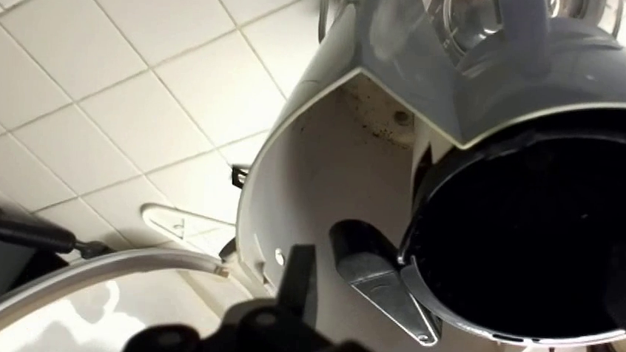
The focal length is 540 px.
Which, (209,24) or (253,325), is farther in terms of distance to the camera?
(209,24)

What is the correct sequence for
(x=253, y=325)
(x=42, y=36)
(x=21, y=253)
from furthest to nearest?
(x=21, y=253) → (x=42, y=36) → (x=253, y=325)

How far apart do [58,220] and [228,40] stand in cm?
40.3

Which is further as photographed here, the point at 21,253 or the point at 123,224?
the point at 21,253

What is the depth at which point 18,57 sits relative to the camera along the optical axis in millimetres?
599

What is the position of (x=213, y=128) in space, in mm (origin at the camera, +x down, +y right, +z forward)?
(-52, -108, 614)

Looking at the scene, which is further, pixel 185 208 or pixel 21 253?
pixel 21 253

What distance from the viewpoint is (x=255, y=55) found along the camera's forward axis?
1.772 feet

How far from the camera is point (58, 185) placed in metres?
0.726

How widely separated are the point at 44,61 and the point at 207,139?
0.179 meters

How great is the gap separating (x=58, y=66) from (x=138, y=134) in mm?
103

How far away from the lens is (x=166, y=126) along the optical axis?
623 mm

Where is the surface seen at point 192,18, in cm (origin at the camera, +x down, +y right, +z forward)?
(-14.8, -11.2, 52.8)

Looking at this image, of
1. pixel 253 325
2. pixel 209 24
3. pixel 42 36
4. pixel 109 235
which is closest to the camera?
pixel 253 325

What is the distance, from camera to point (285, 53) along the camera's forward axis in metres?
0.533

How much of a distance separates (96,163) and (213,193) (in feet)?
0.469

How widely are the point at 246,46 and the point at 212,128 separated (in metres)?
0.115

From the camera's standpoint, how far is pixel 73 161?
68.9cm

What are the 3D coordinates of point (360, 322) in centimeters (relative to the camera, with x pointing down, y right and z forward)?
(8.5, 2.8, 30.9)

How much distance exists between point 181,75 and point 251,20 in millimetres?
106

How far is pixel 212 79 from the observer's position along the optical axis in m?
0.570

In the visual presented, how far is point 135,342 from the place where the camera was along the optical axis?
11.0 centimetres

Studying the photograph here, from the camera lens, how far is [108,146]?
2.168ft
